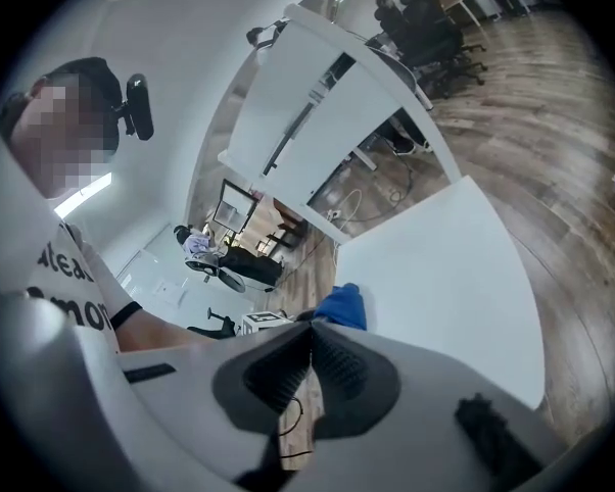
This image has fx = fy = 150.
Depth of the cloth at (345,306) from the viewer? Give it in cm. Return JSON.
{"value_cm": 29.7}
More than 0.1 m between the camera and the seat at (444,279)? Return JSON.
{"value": true}
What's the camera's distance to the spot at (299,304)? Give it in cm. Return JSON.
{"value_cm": 139.8}
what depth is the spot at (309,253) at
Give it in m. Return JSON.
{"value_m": 1.741}
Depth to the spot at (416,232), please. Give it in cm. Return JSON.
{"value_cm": 28.0}
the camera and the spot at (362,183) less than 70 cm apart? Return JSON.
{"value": false}
